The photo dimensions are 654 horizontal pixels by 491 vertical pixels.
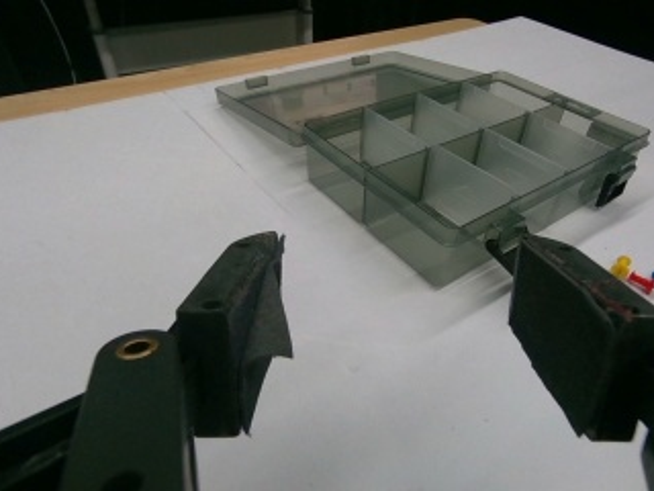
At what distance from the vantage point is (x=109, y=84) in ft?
1.535

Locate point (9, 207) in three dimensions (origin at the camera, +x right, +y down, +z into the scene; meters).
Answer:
(-0.191, -0.023, 0.277)

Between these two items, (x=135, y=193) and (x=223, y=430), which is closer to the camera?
(x=223, y=430)

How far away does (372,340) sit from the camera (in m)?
0.205

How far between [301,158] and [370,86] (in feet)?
0.462

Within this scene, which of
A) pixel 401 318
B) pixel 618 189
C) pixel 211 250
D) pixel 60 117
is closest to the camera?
pixel 401 318

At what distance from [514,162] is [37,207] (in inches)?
11.48

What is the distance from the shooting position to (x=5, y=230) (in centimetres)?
26.1

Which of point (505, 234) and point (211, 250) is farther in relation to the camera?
point (211, 250)

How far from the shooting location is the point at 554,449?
0.166m

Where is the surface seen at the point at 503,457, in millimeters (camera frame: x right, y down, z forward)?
(67, 81, 164)

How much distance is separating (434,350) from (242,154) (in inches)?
8.04

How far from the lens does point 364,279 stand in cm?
23.5

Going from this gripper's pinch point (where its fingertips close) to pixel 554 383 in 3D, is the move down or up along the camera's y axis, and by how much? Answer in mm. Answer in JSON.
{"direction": "down", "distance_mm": 19}

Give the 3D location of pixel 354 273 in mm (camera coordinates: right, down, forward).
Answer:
(15, 15, 238)

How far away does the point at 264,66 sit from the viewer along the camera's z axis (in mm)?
485

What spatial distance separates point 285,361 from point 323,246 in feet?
0.256

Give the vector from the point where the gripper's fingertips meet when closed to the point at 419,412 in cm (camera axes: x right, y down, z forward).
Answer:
(2.1, 6.0, 6.5)

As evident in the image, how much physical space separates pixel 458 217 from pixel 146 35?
161.3 centimetres

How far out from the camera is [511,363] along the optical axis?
0.195m

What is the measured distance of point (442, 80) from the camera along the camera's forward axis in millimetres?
424

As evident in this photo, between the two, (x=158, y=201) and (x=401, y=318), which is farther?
(x=158, y=201)

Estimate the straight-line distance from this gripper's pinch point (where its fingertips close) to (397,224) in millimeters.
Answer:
128

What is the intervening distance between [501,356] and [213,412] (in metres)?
0.159

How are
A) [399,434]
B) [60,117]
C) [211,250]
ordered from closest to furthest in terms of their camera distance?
[399,434]
[211,250]
[60,117]

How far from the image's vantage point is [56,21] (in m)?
1.407

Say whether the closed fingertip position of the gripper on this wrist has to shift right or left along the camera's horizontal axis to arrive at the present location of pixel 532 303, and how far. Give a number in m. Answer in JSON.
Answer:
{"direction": "right", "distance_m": 0.026}
